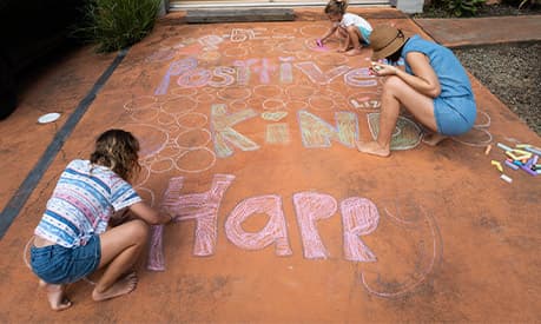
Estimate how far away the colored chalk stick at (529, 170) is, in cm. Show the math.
Endpoints: (520, 165), (537, 174)
True size ≈ 13.2 cm
Apparent size = √((537 − 520)² + (174 − 165)²) = 19 px
Focal length ≈ 380 px
Distance from the camera = focal length × true size ÷ apparent size = 380 × 13.2 ÷ 19 = 264.0 cm
